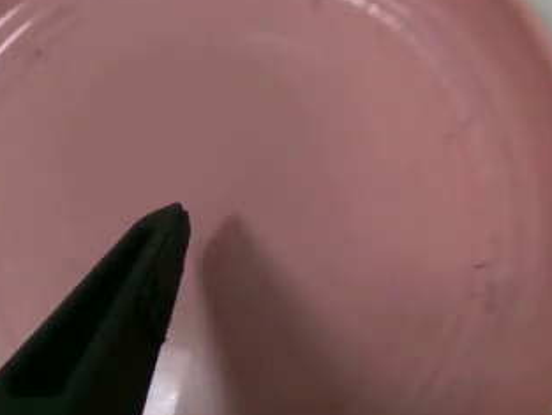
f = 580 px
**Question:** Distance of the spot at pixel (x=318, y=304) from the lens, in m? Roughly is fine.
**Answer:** about 0.12 metres

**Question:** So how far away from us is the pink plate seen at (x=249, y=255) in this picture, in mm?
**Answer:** about 130 millimetres

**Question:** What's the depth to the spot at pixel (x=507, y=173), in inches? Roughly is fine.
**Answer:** about 4 inches

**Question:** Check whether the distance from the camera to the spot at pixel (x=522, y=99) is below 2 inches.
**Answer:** no

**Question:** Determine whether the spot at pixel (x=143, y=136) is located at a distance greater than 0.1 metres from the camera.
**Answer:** yes

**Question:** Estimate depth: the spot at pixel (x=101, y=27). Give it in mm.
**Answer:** about 149 millimetres

